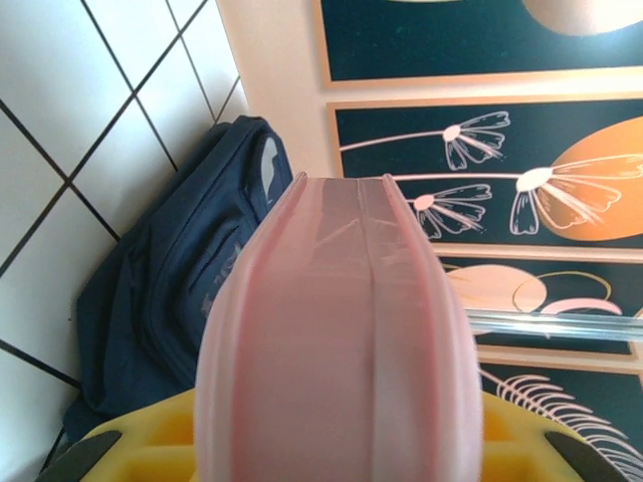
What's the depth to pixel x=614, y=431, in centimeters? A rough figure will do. Maybe 79cm.
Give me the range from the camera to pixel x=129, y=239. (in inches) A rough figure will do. Somewhere near 11in.
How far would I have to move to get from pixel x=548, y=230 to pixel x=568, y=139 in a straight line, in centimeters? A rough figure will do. About 20cm, straight-line.
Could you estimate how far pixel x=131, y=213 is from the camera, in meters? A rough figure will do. Roughly 0.32m.
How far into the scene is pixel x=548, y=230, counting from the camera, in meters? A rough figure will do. Somewhere near 0.70m.
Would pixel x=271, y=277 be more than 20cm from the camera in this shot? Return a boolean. false
